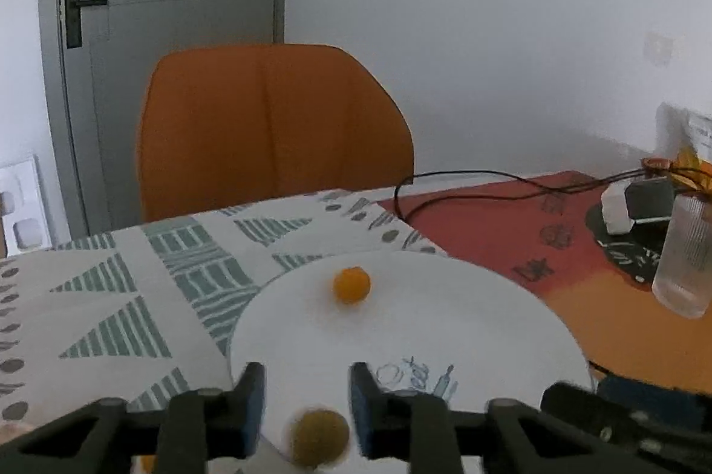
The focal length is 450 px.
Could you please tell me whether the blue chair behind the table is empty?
The chair behind the table looks empty, but it is orange-brown rather than blue.
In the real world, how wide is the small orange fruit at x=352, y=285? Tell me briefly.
Measured across, the small orange fruit at x=352, y=285 comes to 27 mm.
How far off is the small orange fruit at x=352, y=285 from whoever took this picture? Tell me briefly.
Looking through the camera, the small orange fruit at x=352, y=285 is about 301 mm away.
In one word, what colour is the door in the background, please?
Grey
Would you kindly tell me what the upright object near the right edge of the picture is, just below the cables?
It looks like a clear, ribbed cup or tumbler.
